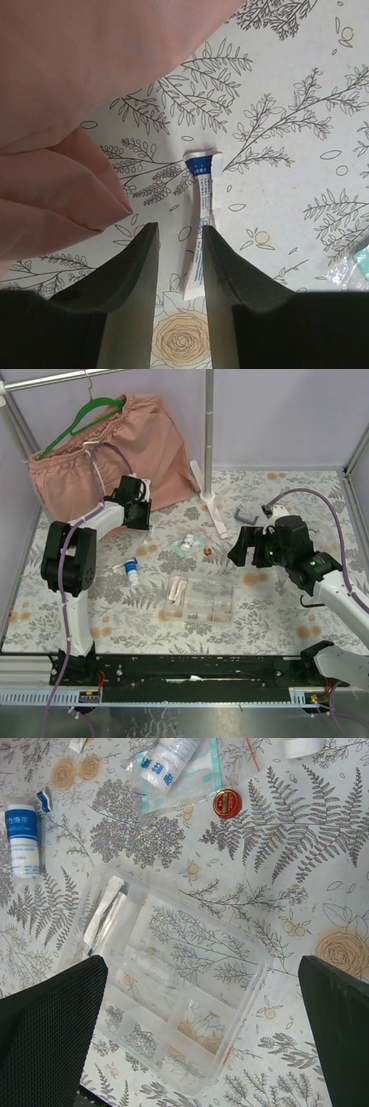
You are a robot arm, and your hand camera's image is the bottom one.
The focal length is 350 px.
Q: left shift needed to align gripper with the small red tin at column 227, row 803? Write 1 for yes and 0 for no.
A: 0
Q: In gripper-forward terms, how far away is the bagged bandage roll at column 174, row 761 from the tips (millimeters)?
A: 226 mm
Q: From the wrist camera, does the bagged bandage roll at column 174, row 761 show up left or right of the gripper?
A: left
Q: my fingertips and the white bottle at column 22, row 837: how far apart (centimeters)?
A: 34.2 cm
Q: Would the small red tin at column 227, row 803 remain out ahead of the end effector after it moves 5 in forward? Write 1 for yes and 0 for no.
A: 1
